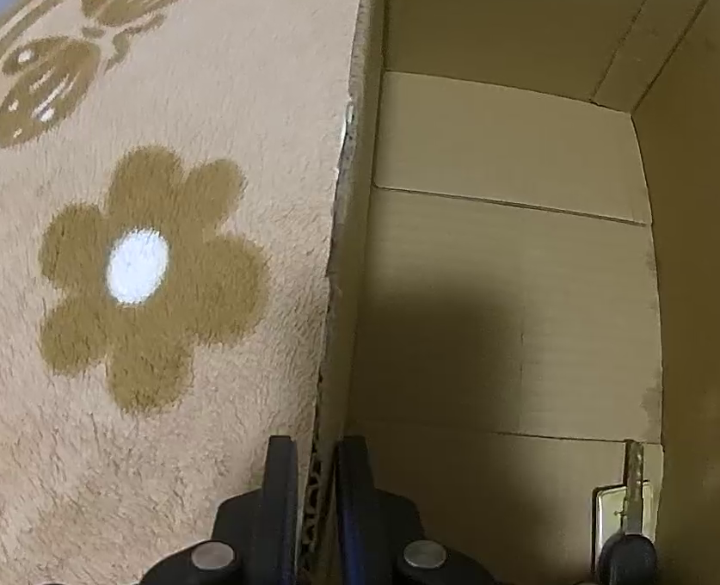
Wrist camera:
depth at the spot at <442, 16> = 8 inches
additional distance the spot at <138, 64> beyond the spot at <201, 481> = 3 inches
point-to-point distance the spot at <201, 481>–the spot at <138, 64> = 9 inches
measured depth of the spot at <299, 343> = 8 inches
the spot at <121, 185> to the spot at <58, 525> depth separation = 2 inches
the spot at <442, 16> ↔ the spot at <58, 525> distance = 11 inches
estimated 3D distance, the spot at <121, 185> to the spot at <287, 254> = 4 inches
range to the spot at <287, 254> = 9 inches
